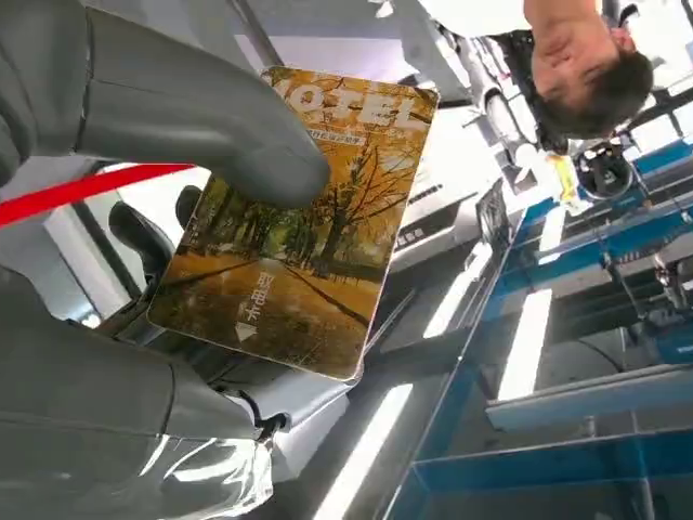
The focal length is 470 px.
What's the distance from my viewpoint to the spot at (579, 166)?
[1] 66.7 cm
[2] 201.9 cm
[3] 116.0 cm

2

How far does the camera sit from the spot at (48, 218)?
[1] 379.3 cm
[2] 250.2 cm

1

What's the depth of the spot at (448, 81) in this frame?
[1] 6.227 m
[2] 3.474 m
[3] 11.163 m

2

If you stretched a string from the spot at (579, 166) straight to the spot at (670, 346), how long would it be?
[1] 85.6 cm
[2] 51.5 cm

1

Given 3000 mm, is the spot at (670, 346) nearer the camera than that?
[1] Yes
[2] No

1

